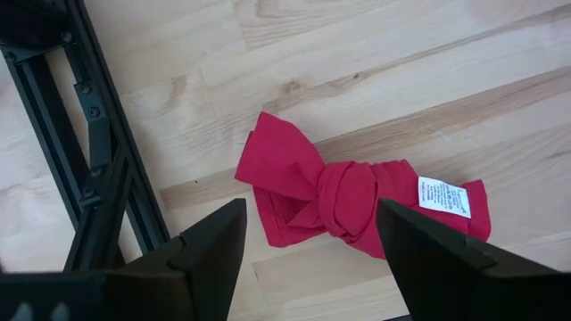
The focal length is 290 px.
How far to the left or right of where the gripper is pointing is the cloth located at <347, 196>, in centimeters? Answer: 3.4 cm to the right
How far does the arm still need to advance before the fingertips are even with the cloth located at <347, 196>, in centimeters? Answer: ~10.0 cm
